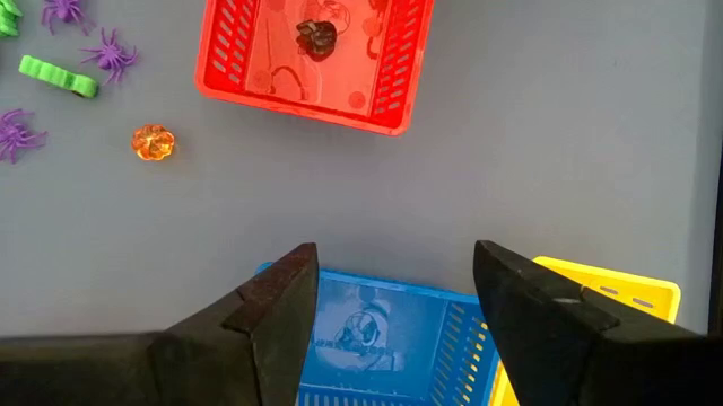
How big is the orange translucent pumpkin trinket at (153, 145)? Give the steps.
Actual span ≈ 2.2 cm
Opposite edges: (153, 124), (153, 159)
Span in pixels = 159 - 124 = 35 px
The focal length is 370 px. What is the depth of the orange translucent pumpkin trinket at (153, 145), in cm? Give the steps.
Depth = focal length × actual span / span in pixels = 370 × 2.2 / 35 = 23.3 cm
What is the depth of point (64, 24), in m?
0.220
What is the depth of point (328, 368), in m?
0.261
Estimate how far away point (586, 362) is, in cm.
6.0
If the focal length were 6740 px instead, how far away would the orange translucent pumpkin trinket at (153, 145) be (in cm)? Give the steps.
Depth = focal length × actual span / span in pixels = 6740 × 2.2 / 35 = 423.7 cm
